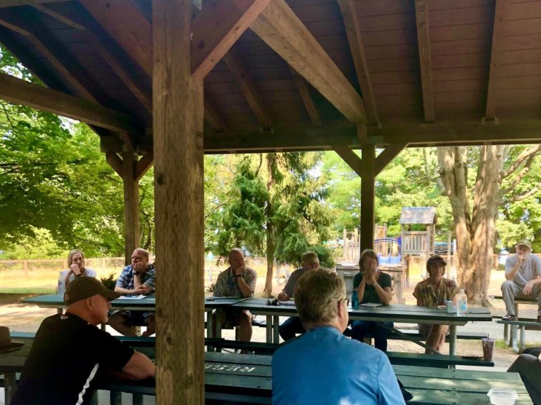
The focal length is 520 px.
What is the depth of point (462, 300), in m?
5.008
